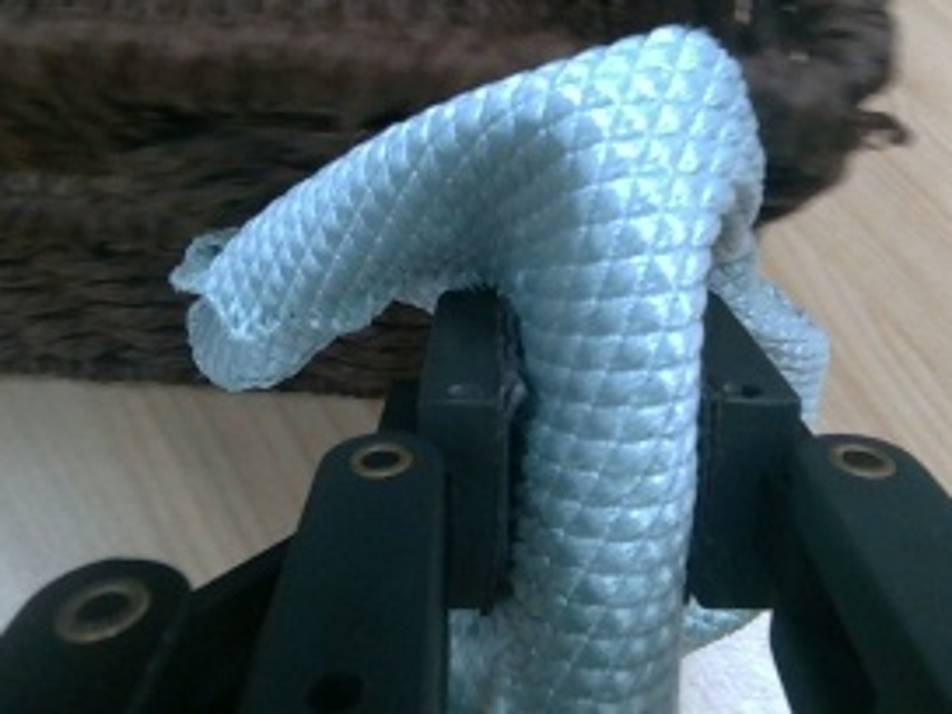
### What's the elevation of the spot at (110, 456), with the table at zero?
0.0 centimeters

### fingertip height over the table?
7.8 centimeters

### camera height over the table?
18.2 centimeters

